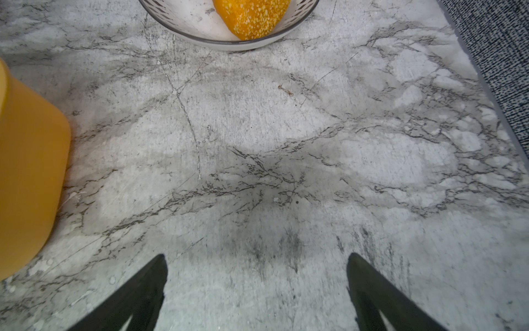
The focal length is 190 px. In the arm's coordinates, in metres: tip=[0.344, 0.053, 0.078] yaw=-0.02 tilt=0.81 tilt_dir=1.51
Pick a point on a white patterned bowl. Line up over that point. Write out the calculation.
White patterned bowl: at (190, 17)
Where the gripper would land: (255, 253)
Gap right in the image ≈ -0.081 m
Gap up in the image ≈ 0.240 m
Image right, in the arm's axes = (cos(yaw), sin(yaw)) = (cos(-0.02), sin(-0.02)) = (1.000, -0.020)
Image up, in the arm's axes = (-sin(yaw), cos(yaw)) = (0.020, 1.000)
Move = gap right * image right + gap up * image up = -0.081 * (1.000, -0.020) + 0.240 * (0.020, 1.000) = (-0.076, 0.242) m
New position = tip + move = (0.344, 0.053) + (-0.076, 0.242) = (0.268, 0.295) m
Length of the move = sqrt((-0.076)^2 + 0.242^2) = 0.254 m
Already lined up (within 0.02 m)? 0.254 >= 0.02, so no
